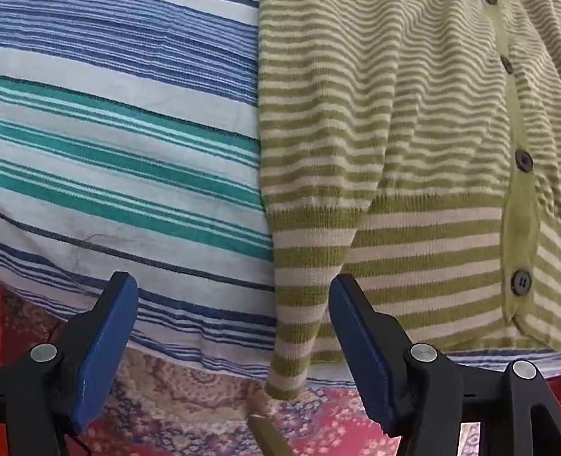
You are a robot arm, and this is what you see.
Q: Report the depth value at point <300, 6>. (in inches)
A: About 6.6 in.
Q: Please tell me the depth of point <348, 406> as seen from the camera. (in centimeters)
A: Looks like 64.2 cm.
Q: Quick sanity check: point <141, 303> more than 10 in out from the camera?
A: No
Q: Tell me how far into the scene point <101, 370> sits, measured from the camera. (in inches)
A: Approximately 3.0 in.
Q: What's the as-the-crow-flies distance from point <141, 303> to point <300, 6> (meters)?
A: About 0.165 m.
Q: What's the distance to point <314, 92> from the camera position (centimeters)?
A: Point <314, 92> sits about 15.7 cm away.
